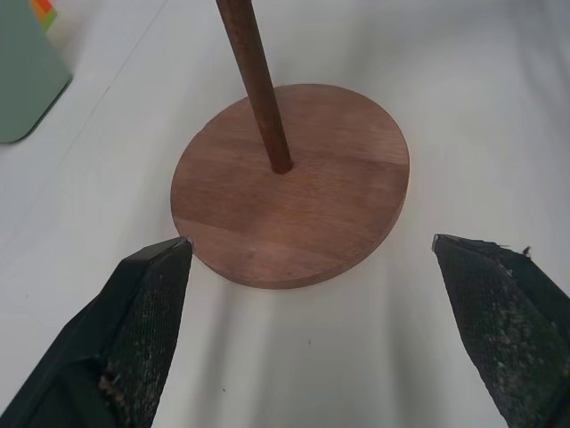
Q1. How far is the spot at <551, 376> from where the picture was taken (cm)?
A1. around 6.0 cm

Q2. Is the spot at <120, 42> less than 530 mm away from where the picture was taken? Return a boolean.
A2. true

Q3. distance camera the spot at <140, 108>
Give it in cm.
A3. around 29.9 cm

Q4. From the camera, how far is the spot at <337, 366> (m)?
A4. around 0.161 m

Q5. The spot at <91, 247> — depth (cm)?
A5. around 23.4 cm

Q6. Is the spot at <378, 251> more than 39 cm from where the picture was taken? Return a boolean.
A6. false

